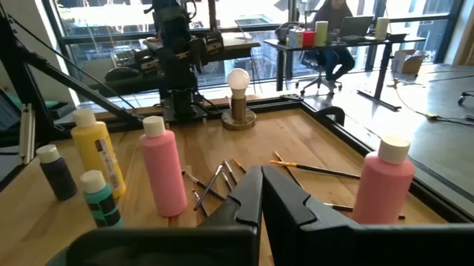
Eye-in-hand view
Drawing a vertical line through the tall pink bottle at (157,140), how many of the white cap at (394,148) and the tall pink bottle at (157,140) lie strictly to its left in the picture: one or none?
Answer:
none
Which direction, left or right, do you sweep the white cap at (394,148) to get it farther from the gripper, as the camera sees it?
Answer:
right
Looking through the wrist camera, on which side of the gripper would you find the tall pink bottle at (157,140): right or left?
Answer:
left
